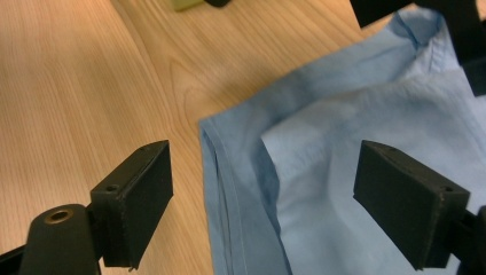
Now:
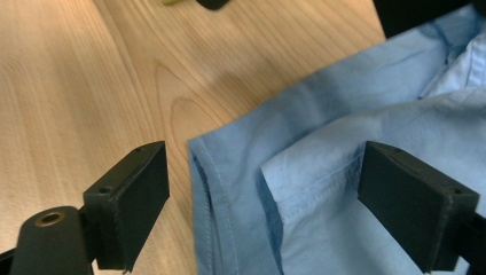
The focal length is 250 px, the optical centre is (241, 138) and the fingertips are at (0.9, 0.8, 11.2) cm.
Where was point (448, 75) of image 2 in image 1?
[414, 63]
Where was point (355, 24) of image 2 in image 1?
[339, 26]
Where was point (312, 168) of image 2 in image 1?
[305, 136]
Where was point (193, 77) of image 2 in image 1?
[201, 71]
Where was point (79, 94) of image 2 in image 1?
[107, 85]
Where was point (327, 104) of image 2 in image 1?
[312, 91]
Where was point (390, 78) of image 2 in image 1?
[366, 70]
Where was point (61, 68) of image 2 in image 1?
[91, 64]
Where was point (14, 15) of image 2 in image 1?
[50, 22]
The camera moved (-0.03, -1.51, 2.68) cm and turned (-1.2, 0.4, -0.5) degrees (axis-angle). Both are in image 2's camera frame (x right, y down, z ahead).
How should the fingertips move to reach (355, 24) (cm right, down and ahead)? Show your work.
In image 1: (339, 26)
Lens distortion: small
Without the rotation = (339, 26) rotated by (1.2, -0.4, 0.5) degrees = (339, 21)
Parallax in x = 339 - 355 = -16 px
Pixels from centre = 339 - 241 = 98 px
Depth = (focal length * move right - pixels from centre * move ahead) / parallax = (250 * (-0.03) - 98 * 2.68) / (-16) = (-7.5 - 262.64) / (-16) = -270.14 / (-16) = 16.9 cm
Right of the camera = (x - centre x) * depth / focal length = (355 - 241) * 16.9 / 250 = 7.7 cm
Down from the camera = (y - centre y) * depth / focal length = (24 - 138) * 16.9 / 250 = -7.7 cm
From the fingertips = (right, down, depth) - fingertips = (7.7, -7.7, 16.9) - (0.9, 0.8, 11.2) = (6.8, -8.5, 5.7) cm
Is that point where the fingertips would close? no
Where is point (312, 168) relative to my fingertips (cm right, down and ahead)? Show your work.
In image 1: (305, 136)
Lens distortion: small
Without the rotation = (305, 136) rotated by (1.2, -0.4, 0.5) degrees = (303, 131)
Parallax in y = 131 - 168 = -37 px
Pixels from centre = 131 - 138 = -7 px
Depth = (focal length * move down - pixels from centre * move ahead) / parallax = (250 * (-1.51) - (-7) * 2.68) / (-37) = (-377.5 - (-18.76)) / (-37) = -358.74 / (-37) = 9.7 cm
Right of the camera = (x - centre x) * depth / focal length = (312 - 241) * 9.7 / 250 = 2.8 cm
Down from the camera = (y - centre y) * depth / focal length = (168 - 138) * 9.7 / 250 = 1.2 cm
From the fingertips = (right, down, depth) - fingertips = (2.8, 1.2, 9.7) - (0.9, 0.8, 11.2) = (1.9, 0.4, -1.5) cm
Is that point where the fingertips would close? yes
